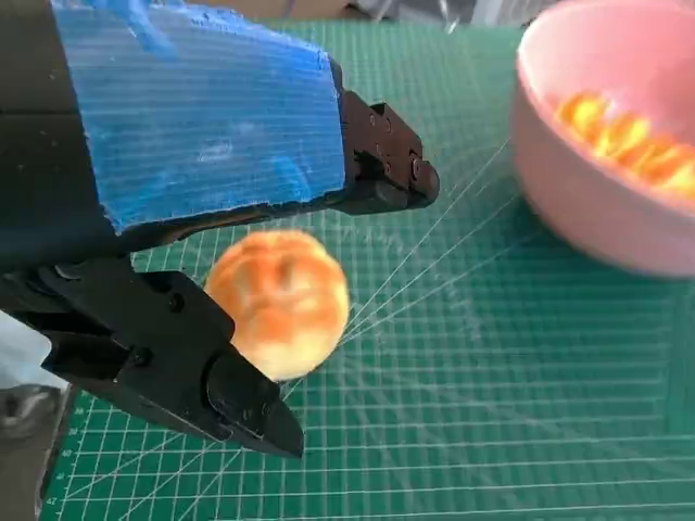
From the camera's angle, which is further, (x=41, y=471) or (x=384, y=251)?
(x=384, y=251)

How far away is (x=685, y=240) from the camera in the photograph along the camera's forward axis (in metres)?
0.18

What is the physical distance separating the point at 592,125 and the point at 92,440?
311 millimetres

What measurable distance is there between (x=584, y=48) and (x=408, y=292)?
0.20 meters

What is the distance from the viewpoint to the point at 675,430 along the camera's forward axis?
21.5cm

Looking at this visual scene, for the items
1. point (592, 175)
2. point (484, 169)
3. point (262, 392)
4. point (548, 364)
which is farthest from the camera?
point (484, 169)

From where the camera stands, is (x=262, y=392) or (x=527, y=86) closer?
(x=262, y=392)

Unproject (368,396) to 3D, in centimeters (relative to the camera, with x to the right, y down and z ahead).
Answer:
(1.2, 6.8, 21.8)

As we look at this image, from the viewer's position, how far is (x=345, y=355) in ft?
0.76

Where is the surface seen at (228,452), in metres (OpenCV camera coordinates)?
(-0.056, 0.089, 0.200)

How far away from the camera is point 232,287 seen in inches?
7.72

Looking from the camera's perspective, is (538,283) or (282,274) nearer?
(282,274)

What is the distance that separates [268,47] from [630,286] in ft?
0.91

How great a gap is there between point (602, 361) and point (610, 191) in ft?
0.33

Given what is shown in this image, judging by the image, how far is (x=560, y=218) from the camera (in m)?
0.23

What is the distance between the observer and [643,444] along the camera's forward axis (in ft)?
0.69

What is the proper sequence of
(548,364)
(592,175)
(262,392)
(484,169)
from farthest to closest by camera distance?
(484,169) > (548,364) > (592,175) > (262,392)

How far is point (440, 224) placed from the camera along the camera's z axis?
283 millimetres

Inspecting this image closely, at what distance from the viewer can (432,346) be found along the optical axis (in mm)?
235

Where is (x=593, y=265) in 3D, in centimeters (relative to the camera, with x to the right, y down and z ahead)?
(15.8, 0.1, 27.0)

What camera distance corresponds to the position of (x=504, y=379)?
0.743 ft

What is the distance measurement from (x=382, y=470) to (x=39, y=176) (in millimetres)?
193

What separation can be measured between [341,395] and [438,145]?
204 millimetres
